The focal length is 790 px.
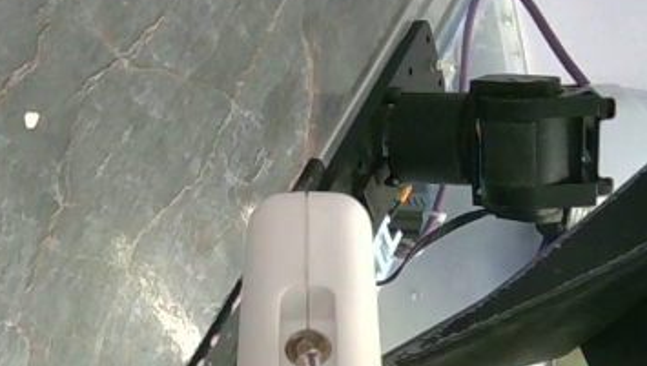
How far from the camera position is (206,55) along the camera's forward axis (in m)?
0.395

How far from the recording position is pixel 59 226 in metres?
0.317

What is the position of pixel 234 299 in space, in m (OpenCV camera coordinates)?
(-0.049, 0.064, 0.424)

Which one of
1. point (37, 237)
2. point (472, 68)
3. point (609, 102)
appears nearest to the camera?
point (37, 237)

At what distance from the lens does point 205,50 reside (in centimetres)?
39.5

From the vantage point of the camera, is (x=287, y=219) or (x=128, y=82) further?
(x=128, y=82)

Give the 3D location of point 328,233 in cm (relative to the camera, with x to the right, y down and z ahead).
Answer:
(0.1, 0.6, 9.7)

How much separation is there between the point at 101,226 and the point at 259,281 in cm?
25.9

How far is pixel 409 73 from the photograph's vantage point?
582 millimetres

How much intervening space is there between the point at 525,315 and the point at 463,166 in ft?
1.142

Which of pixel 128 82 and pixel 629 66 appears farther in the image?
pixel 629 66

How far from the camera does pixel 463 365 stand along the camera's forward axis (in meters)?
0.184

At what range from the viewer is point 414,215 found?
60.9 centimetres

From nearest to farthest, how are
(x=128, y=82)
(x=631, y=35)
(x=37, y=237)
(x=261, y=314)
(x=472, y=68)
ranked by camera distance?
(x=261, y=314) < (x=37, y=237) < (x=128, y=82) < (x=472, y=68) < (x=631, y=35)

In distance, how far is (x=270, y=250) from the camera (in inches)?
3.77

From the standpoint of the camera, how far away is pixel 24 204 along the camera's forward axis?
302 mm

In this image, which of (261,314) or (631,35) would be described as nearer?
(261,314)

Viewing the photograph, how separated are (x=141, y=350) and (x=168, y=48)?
5.55 inches

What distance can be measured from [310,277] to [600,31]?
76.8 centimetres

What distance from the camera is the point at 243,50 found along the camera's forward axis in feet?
1.382

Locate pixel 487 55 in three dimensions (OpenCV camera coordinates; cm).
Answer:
(15.4, -11.8, 75.5)

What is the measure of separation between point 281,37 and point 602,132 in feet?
0.644
